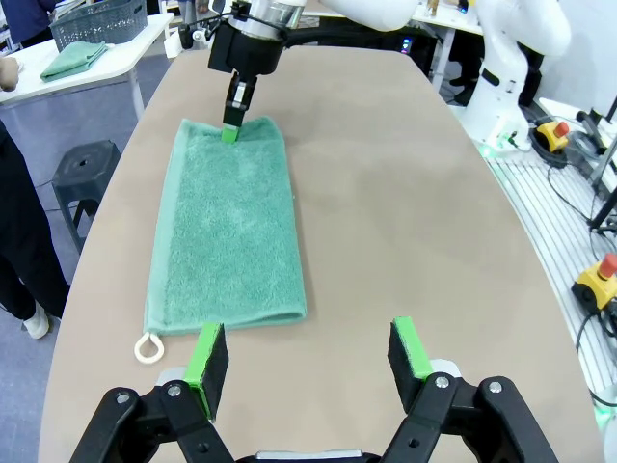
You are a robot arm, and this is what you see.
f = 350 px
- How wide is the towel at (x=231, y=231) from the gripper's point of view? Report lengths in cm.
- 17.0 centimeters
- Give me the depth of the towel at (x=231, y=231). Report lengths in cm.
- 40.5 centimeters
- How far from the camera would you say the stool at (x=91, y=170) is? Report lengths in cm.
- 117.8 centimeters
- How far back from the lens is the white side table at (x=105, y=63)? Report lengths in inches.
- 30.8 inches
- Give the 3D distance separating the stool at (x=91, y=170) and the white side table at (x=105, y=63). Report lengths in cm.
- 53.5 centimeters
